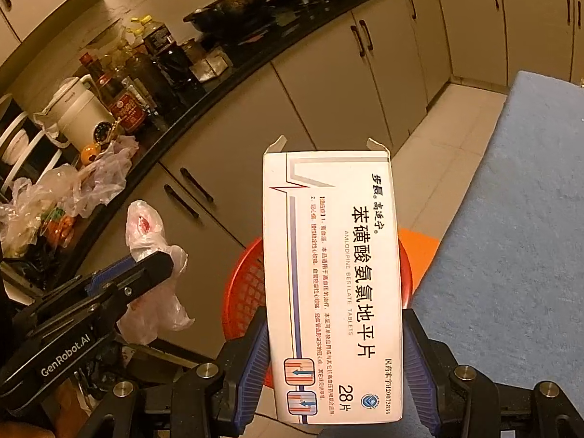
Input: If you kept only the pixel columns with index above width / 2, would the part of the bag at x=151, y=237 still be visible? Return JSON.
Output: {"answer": "no"}
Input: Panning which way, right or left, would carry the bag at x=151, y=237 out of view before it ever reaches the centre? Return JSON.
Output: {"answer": "right"}
